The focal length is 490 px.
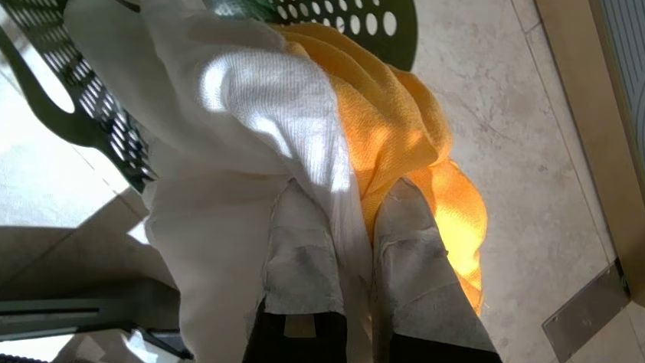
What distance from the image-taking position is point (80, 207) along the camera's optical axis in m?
0.65

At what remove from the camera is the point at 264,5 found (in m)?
0.67

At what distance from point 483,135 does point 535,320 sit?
1.547 feet

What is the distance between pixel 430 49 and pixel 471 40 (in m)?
0.07

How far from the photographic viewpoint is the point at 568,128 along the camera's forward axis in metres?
0.95

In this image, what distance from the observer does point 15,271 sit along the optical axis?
63.4 centimetres

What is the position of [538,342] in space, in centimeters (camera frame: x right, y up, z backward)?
(48.3, -36.2, -109.9)

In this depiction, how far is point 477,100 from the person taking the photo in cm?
84.6

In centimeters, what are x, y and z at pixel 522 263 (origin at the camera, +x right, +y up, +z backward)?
(40.8, -16.7, -100.6)

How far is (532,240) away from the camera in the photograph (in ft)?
3.26

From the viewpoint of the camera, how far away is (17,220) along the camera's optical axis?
622 millimetres

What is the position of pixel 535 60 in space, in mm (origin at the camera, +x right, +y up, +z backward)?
(367, 207, -868)

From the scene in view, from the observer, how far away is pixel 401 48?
456 mm

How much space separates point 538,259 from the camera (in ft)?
3.35

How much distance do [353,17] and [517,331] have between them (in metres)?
0.84
